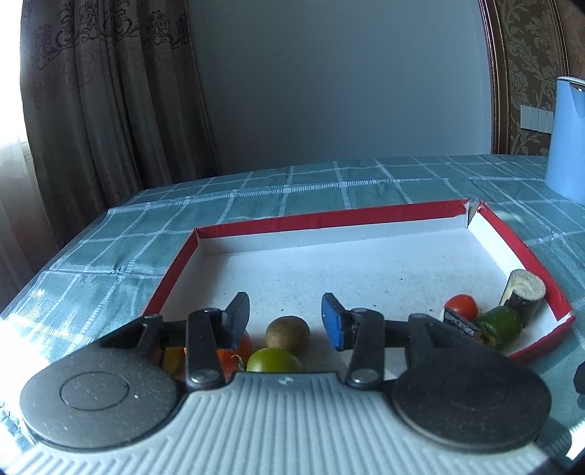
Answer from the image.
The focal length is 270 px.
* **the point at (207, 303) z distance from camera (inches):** 8.9
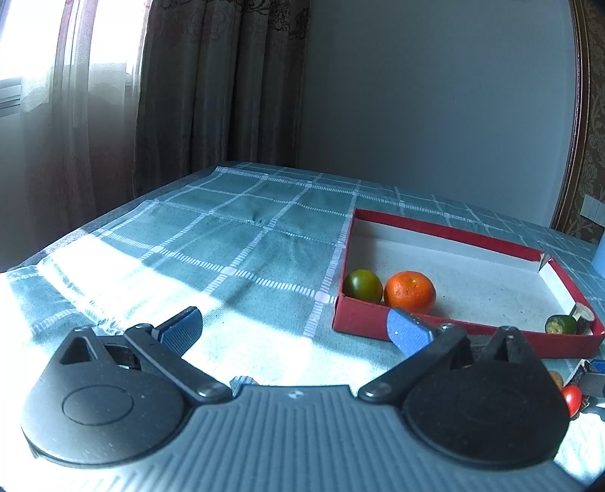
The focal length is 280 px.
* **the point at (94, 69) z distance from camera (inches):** 18.7
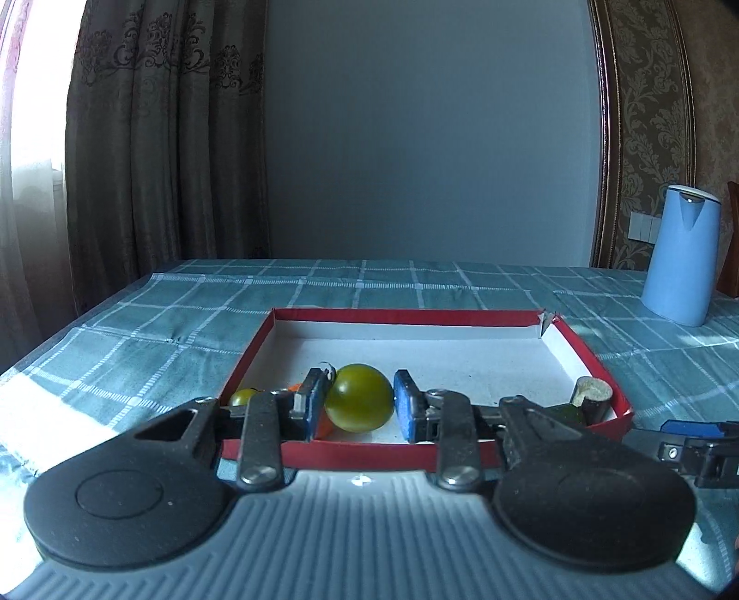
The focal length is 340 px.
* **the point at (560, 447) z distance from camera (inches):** 2.4
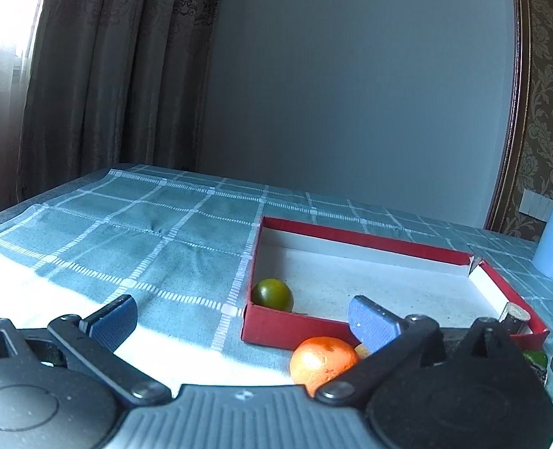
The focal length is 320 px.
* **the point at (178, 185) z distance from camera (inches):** 21.5
